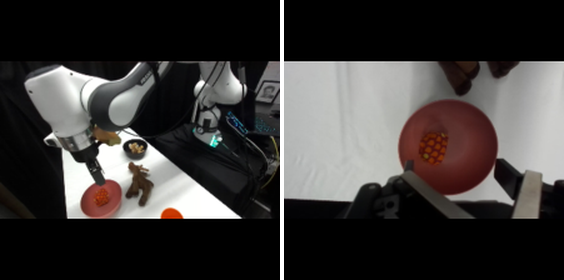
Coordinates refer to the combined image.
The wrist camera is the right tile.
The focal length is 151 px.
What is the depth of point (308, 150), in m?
0.340
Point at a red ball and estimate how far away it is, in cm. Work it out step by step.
Pixel: (433, 146)
Endpoints: (433, 131), (433, 164)
Size in pixels = 164 − 131 = 33 px
True size ≈ 6.5 cm
Depth = focal length × true size ÷ size in pixels = 151 × 6.5 ÷ 33 = 29.7 cm
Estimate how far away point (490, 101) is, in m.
0.299
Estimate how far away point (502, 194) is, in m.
0.340
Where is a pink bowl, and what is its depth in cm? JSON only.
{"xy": [472, 134], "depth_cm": 30.2}
